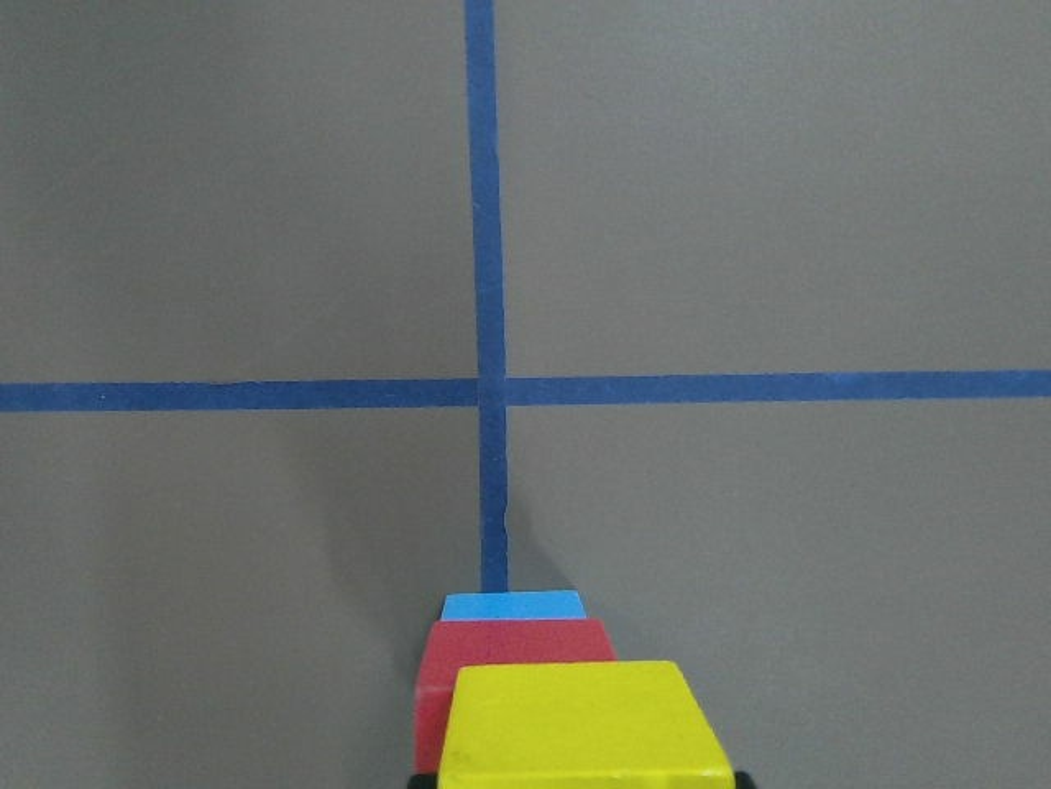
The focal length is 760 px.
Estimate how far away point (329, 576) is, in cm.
27.4
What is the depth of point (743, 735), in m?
0.284
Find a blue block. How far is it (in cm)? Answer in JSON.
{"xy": [560, 604], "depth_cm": 26.3}
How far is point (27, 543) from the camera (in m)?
0.270
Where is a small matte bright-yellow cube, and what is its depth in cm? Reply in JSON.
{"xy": [621, 724], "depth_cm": 15.0}
